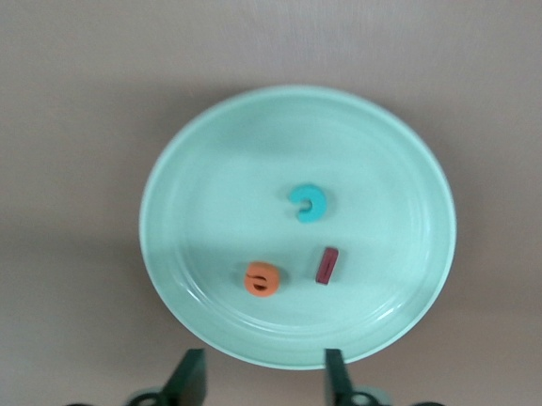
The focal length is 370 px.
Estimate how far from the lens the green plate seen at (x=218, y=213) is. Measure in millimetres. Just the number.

245

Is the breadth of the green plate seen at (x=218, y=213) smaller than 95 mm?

no

